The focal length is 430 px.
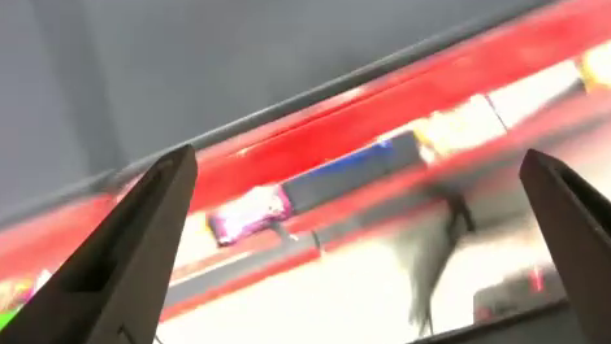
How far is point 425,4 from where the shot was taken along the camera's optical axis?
0.722 ft

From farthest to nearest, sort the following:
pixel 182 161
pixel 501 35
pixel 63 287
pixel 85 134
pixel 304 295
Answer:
1. pixel 304 295
2. pixel 85 134
3. pixel 501 35
4. pixel 182 161
5. pixel 63 287

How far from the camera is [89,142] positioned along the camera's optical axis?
0.780 feet

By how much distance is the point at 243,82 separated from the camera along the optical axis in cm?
22.8

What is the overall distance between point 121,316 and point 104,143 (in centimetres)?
17.4

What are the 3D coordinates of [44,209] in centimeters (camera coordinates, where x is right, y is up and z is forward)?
(-13.8, -2.0, 23.5)

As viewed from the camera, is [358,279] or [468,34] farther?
[358,279]

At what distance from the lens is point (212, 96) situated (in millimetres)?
230

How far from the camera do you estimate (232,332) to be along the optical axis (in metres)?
1.030

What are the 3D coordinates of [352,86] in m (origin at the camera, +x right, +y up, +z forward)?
(0.024, 0.043, 0.218)

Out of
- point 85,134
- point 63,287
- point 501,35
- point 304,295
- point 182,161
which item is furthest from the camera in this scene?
point 304,295

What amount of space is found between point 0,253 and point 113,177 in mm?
75

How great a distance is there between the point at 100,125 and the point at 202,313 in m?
0.903

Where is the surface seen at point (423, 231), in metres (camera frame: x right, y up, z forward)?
(0.298, -0.153, 1.062)

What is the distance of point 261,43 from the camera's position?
231 millimetres

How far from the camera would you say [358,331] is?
103.1cm

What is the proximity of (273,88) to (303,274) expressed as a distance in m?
0.863

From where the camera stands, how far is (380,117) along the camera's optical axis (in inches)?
9.07

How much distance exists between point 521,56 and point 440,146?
1.343 ft

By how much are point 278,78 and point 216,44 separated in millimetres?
41

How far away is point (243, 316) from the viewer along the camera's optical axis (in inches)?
40.57

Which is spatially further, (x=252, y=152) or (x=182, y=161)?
(x=252, y=152)

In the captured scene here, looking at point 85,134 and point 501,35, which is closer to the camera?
point 501,35
